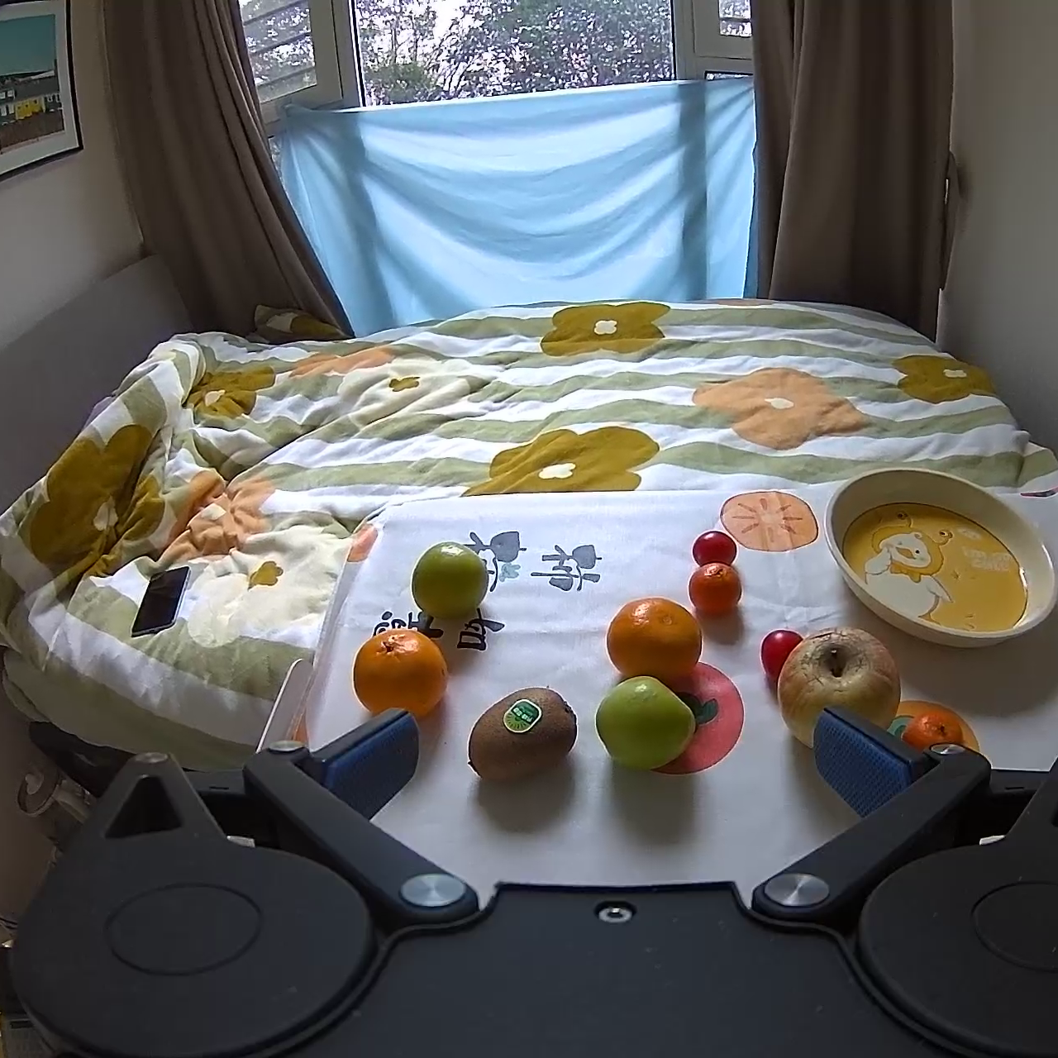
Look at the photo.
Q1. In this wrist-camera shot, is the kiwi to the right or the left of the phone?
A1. right

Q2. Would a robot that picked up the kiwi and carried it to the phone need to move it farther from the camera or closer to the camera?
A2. farther

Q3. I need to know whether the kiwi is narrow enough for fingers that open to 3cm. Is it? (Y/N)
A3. N

